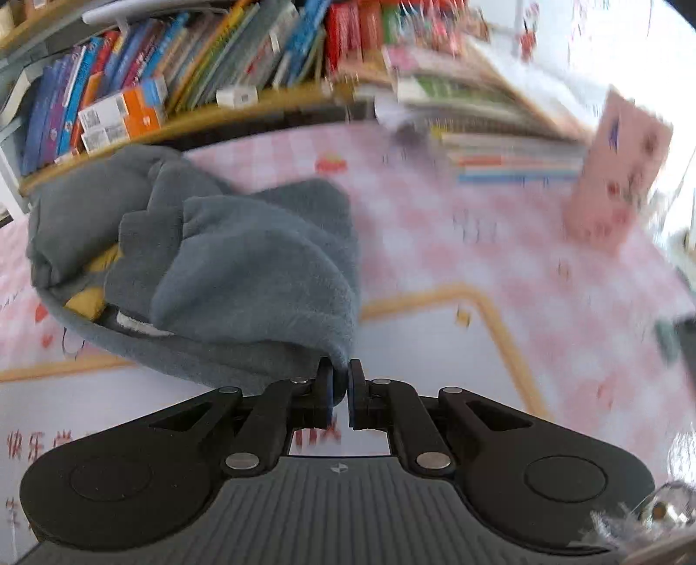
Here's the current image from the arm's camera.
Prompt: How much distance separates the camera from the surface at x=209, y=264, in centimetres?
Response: 17

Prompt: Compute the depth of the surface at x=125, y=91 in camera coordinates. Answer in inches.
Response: 13

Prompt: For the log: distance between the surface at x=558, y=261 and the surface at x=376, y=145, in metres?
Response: 0.25

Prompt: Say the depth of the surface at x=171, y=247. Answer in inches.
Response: 8

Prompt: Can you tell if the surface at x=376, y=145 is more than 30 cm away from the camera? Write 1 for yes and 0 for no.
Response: 1

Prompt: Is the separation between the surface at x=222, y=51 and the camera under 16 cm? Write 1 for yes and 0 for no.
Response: 0

